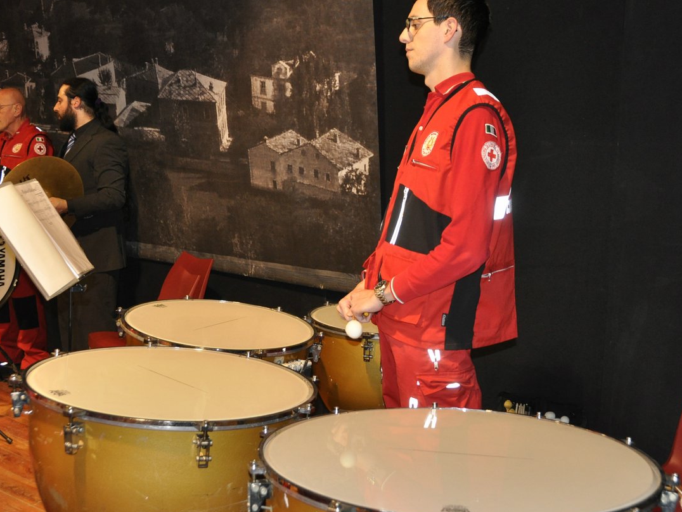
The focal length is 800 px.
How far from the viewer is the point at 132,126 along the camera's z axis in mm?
4430

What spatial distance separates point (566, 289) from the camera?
9.67 feet

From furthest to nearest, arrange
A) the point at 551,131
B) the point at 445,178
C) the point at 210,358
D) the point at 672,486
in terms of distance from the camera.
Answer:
the point at 551,131 → the point at 210,358 → the point at 445,178 → the point at 672,486

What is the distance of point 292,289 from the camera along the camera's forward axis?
3.91 m

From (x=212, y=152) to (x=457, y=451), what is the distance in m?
2.76

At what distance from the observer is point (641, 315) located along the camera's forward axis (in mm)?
2783

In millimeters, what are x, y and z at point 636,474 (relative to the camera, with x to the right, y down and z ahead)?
(568, 420, 1515)

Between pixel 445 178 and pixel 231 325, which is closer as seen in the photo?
pixel 445 178

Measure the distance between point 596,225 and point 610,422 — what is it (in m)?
0.73

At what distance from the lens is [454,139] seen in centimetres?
195

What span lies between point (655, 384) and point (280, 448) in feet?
5.53

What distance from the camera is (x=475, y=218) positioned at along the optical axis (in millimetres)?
1901

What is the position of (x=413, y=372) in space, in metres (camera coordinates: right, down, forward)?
(0.19, 0.30, 2.08)

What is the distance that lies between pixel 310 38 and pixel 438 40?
1.47 m

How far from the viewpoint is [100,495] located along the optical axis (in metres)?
1.99

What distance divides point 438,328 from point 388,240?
27 cm

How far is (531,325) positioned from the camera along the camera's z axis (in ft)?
10.0

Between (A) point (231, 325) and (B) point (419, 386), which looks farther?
(A) point (231, 325)

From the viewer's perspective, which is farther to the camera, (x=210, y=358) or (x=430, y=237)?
(x=210, y=358)

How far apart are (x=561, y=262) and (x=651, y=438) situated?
703mm

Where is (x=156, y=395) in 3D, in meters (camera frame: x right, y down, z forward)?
(-0.47, 0.36, 2.08)

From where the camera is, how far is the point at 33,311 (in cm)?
492

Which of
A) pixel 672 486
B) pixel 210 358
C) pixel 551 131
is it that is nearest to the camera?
pixel 672 486
